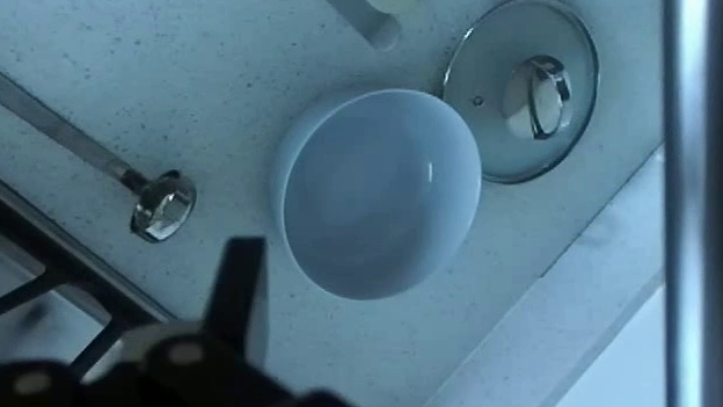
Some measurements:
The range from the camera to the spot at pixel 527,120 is 768 millimetres.
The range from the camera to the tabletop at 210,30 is 631 millimetres.
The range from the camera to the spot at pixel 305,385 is 775 millimetres.
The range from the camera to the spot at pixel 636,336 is 787 millimetres.
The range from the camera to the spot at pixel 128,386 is 115 millimetres.
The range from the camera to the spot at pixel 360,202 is 734 millimetres.
